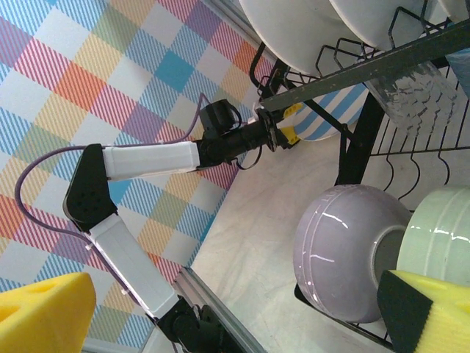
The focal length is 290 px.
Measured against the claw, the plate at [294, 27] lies right.
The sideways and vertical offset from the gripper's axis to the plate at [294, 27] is 5.2 cm to the right and 7.9 cm up.
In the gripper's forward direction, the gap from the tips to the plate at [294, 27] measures 21.2 cm.
